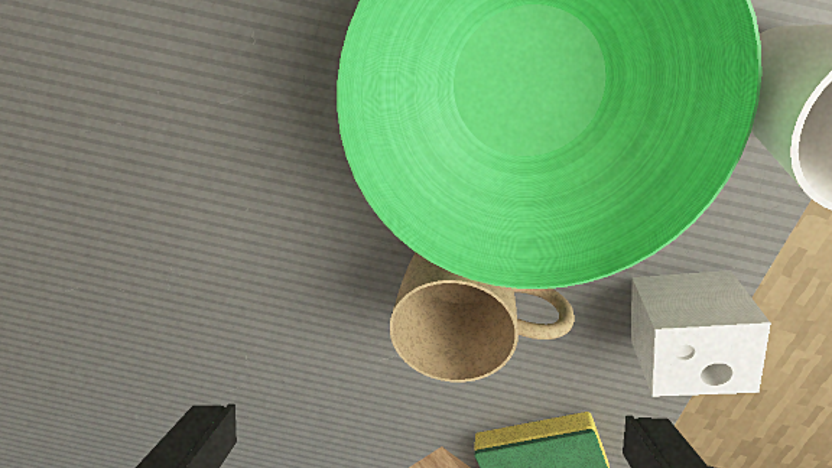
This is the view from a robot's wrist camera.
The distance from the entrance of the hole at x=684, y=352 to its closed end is 0.4 centimeters.
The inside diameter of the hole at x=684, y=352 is 1.3 centimeters.
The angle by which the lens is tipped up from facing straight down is 30 deg.
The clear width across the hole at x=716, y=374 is 2.0 centimeters.
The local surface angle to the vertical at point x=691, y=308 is 0 deg.
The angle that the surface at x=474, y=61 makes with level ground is 0 deg.
